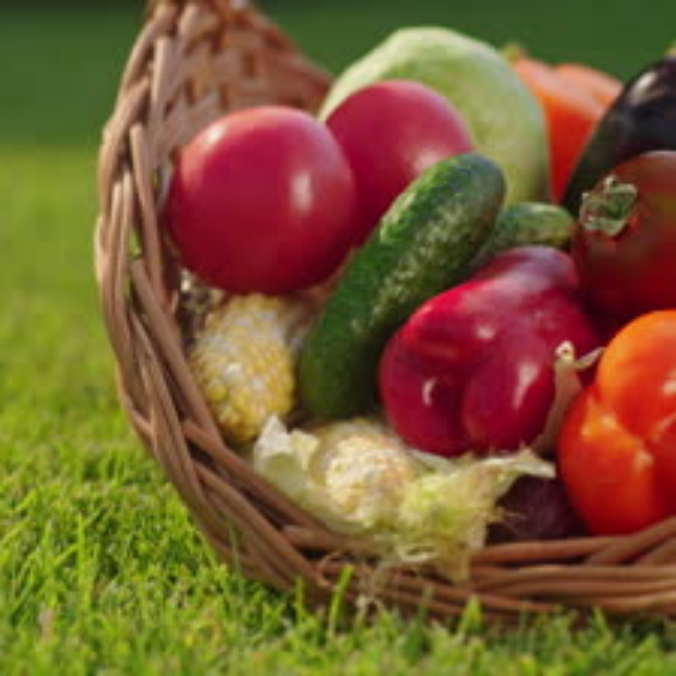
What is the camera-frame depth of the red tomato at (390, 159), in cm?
153.3
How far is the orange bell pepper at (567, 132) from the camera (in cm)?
164.7
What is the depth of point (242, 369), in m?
1.455
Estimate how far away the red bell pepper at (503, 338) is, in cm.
141.0
